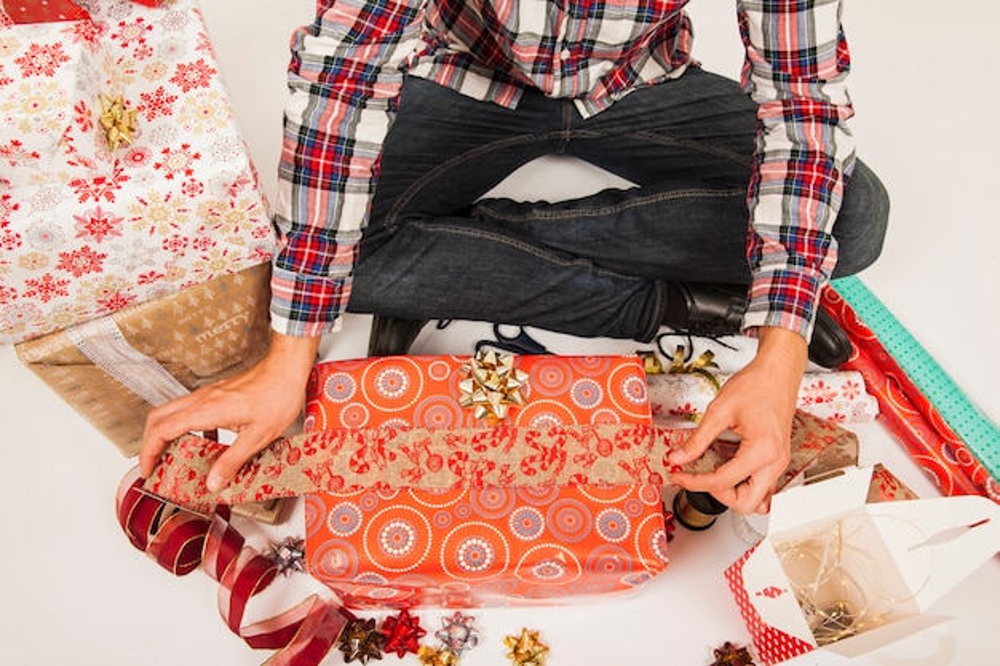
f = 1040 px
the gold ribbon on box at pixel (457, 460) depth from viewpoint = 1.05m
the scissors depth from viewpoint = 1.35m
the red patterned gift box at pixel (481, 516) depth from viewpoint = 1.04m
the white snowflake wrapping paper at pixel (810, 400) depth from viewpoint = 1.26m
